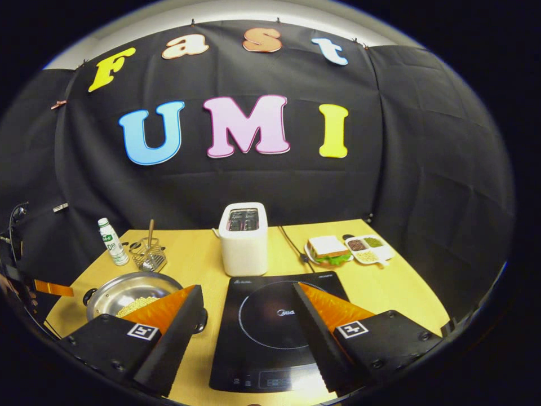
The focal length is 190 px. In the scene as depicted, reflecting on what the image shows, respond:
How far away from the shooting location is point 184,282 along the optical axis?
0.442m

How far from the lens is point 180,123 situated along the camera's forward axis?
65.6 cm

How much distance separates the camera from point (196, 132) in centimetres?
68.8

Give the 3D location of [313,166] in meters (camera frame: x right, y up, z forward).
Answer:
(0.207, 0.196, 0.845)

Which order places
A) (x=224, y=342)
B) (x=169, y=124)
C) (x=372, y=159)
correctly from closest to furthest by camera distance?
(x=224, y=342)
(x=169, y=124)
(x=372, y=159)

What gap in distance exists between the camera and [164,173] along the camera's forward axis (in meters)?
0.721

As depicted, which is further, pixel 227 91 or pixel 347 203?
pixel 347 203

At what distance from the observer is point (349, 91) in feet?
2.395

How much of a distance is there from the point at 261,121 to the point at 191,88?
14.62 inches

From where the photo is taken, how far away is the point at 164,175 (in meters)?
0.725

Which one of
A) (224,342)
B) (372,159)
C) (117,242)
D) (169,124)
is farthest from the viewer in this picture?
(372,159)

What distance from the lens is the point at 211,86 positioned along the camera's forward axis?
621 millimetres

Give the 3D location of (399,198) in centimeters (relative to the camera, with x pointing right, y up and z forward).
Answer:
(72.7, 3.1, 83.1)

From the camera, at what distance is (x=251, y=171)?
0.801 metres

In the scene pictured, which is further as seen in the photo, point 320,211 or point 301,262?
point 320,211

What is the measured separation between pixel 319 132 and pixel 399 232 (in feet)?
2.477

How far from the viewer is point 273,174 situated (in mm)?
825

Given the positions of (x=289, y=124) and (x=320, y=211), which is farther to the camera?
(x=320, y=211)

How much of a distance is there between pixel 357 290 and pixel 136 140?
105.7 cm

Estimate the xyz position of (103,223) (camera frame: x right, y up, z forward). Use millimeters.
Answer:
(-544, -75, 409)

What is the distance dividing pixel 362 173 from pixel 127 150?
1.208 meters

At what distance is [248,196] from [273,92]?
22.37 inches

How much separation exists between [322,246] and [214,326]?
0.404m
